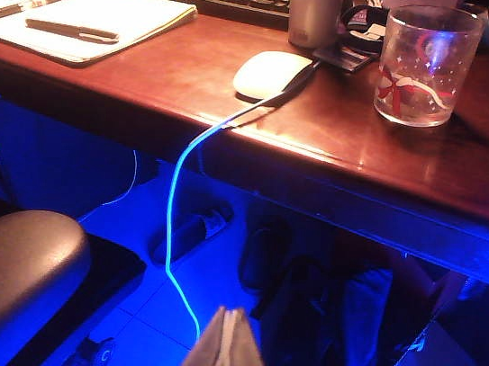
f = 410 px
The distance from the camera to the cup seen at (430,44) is 13.4 inches.
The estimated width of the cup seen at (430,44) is 3.0 inches.
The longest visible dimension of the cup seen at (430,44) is 4.4 inches.
